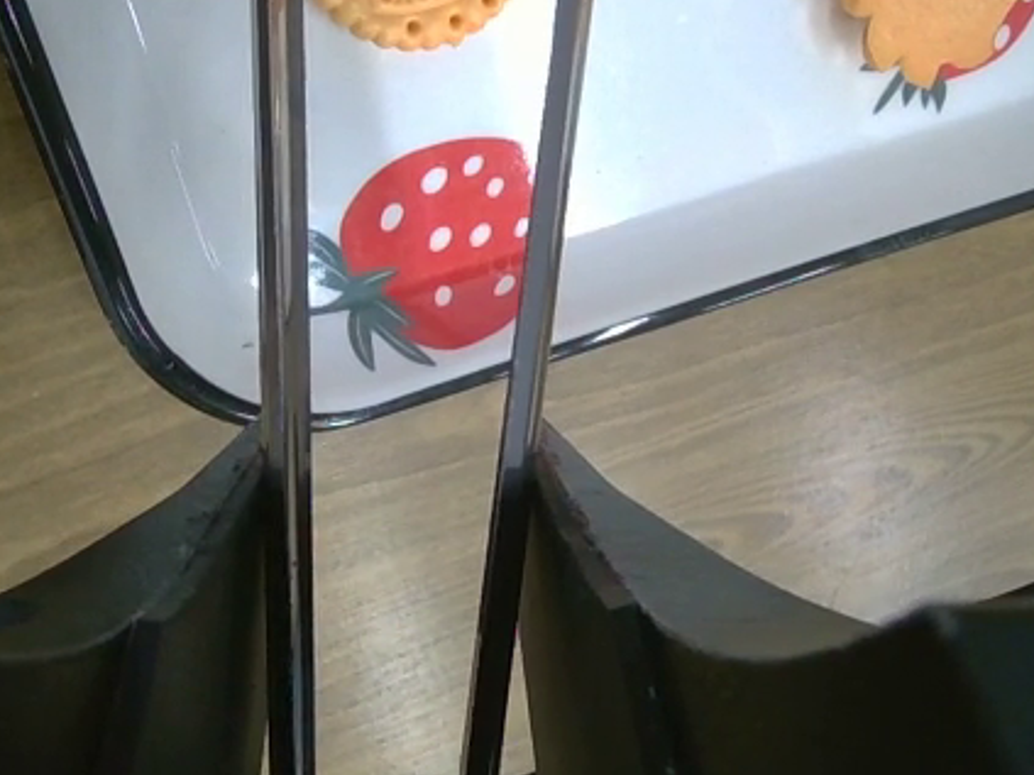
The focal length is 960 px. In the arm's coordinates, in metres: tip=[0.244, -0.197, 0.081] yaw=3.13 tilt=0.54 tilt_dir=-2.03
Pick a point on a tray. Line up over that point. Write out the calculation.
Tray: at (751, 162)
Spot straight below the gripper: (323, 283)
Offset right in the image ≈ 0.104 m
Offset up in the image ≈ 0.020 m
Image right, in the arm's axes = (cos(yaw), sin(yaw)) = (cos(3.13), sin(3.13)) = (-1.000, 0.012)
Image up, in the arm's axes = (-sin(yaw), cos(yaw)) = (-0.012, -1.000)
Move = offset right · image right + offset up · image up = 0.104 · (-1.000, 0.012) + 0.020 · (-0.012, -1.000) = (-0.104, -0.019) m
New position = tip + move = (0.244, -0.197) + (-0.104, -0.019) = (0.140, -0.216) m
Length of the move = √((-0.104)² + (-0.019)²) = 0.106 m
Lined up already (within 0.02 m)? 0.106 ≥ 0.02, so no
